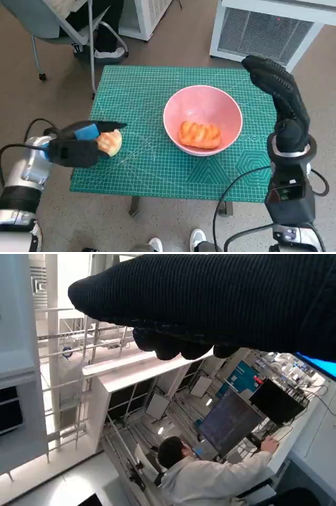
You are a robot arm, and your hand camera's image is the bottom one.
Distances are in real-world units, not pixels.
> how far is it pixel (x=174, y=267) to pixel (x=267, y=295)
1.1 in.
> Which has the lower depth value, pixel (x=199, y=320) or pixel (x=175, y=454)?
Pixel (x=199, y=320).
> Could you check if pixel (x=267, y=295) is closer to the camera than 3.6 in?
Yes.
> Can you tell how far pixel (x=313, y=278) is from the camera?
1.9 in.
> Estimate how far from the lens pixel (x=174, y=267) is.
2.5 in.
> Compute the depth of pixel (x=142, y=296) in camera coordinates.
2.7 in.
